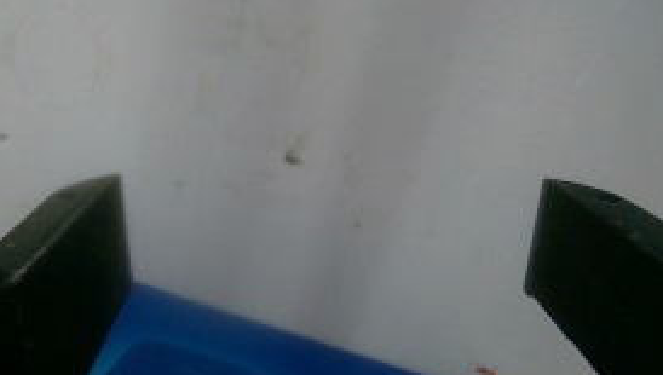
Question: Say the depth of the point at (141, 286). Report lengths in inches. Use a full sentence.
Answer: The camera is separated from the point at (141, 286) by 10.4 inches.

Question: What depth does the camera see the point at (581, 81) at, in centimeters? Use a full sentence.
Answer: The z-distance from the camera to the point at (581, 81) is 21.9 centimeters.

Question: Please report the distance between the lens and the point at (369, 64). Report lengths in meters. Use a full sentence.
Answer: The distance between the lens and the point at (369, 64) is 0.227 meters.

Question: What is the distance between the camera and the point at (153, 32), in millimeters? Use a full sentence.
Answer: From where the picture was taken, the point at (153, 32) is about 235 millimeters away.

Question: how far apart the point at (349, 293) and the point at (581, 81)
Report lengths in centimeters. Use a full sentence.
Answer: Going straight from the point at (349, 293) to the point at (581, 81) covers 13.3 centimeters.

